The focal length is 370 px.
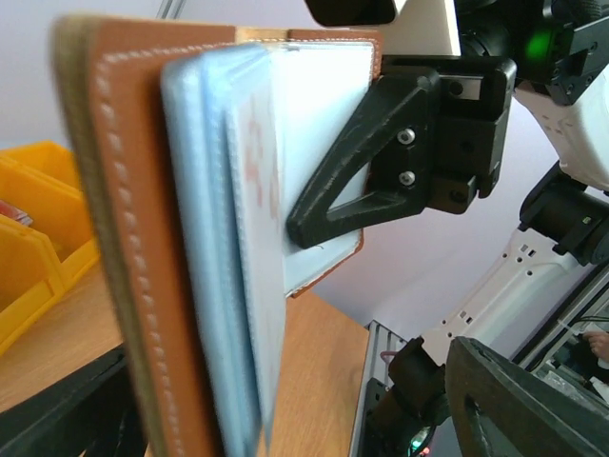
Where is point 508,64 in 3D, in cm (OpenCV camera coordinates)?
(8.2, -6.4, 14.6)

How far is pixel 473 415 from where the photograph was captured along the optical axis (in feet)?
0.271

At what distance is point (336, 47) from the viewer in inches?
5.03

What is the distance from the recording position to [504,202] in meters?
0.698

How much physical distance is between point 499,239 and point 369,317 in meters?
0.310

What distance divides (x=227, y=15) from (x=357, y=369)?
73.1cm

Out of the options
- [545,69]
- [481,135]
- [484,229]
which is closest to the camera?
[481,135]

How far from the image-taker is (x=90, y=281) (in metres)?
0.482

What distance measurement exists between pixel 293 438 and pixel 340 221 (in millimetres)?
387

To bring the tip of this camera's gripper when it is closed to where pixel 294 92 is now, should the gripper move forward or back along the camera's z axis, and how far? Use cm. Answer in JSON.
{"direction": "forward", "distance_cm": 2.0}

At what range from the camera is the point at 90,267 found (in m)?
0.468

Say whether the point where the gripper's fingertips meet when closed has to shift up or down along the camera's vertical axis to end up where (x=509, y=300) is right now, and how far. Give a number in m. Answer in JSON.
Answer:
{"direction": "down", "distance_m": 0.051}

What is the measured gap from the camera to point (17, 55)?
579mm

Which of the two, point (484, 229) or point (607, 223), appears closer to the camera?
point (607, 223)

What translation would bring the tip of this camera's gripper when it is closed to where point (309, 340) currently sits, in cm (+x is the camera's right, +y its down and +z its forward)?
(1.3, 16.0, 53.6)

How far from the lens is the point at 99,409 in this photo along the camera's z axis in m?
0.069

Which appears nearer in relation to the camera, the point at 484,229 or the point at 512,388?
the point at 512,388

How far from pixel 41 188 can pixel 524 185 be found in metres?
0.775

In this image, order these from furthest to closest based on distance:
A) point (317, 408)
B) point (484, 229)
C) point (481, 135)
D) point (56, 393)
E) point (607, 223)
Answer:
point (484, 229), point (317, 408), point (607, 223), point (481, 135), point (56, 393)

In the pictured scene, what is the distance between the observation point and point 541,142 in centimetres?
65.4

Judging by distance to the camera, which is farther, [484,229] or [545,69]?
[484,229]

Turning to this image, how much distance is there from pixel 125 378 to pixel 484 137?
155mm

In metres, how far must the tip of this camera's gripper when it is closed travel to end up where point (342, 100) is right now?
0.093

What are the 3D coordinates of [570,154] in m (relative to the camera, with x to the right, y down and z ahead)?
(0.252, -0.067, 0.345)

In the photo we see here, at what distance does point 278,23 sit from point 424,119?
0.696 meters

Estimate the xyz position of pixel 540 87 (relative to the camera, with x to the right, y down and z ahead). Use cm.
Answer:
(17.1, -10.0, 26.5)

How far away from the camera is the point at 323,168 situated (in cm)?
13.9
